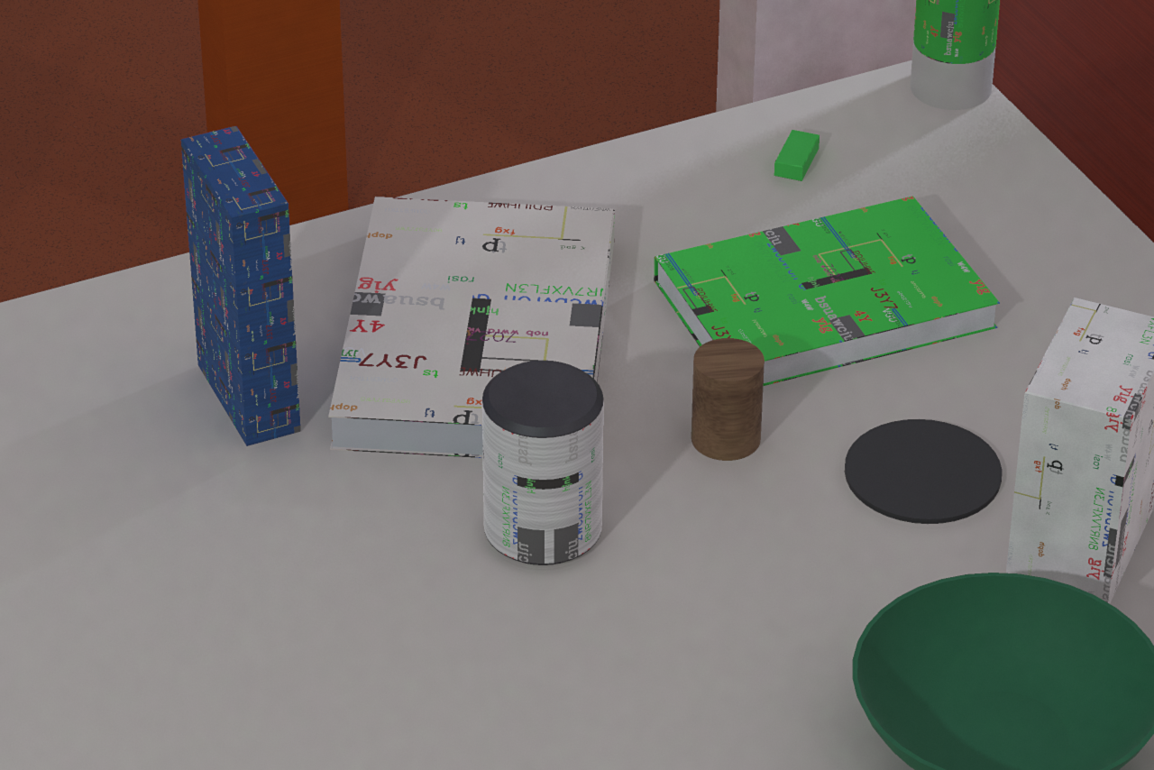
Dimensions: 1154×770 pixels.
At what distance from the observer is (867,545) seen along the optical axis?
2.267 meters

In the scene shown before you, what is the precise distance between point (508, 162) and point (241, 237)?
1.791m

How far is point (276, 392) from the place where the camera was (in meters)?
2.324

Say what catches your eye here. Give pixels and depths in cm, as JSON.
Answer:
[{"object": "bowl", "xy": [1006, 676], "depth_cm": 216.5}]

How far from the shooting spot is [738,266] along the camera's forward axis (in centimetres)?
246.0

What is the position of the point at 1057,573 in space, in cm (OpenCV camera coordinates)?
(29.4, 11.6, 221.9)

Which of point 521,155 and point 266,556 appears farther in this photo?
point 521,155

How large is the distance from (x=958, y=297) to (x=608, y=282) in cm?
23.7

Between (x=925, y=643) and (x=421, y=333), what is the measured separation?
0.429 m

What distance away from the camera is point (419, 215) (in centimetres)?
249.5

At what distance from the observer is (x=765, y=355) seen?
238.3cm

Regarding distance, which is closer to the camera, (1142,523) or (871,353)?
(1142,523)

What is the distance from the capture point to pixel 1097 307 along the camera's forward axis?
221.2 centimetres

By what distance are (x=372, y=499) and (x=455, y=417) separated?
76 millimetres

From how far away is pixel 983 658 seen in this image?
85.36 inches

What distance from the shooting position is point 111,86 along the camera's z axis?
4135mm

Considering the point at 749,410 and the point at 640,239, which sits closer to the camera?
the point at 749,410

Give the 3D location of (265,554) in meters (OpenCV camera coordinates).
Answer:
(-0.194, 0.105, 2.258)
